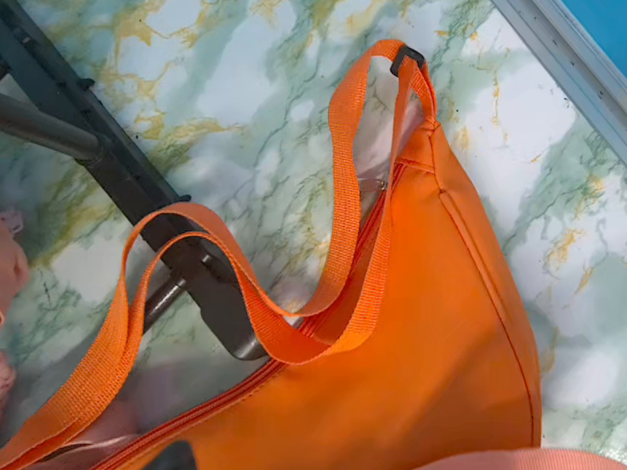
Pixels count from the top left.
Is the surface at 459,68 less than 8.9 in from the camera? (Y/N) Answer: N
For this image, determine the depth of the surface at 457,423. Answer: 26.9 cm
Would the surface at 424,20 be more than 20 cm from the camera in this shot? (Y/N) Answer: Y
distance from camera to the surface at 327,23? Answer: 33.6 cm
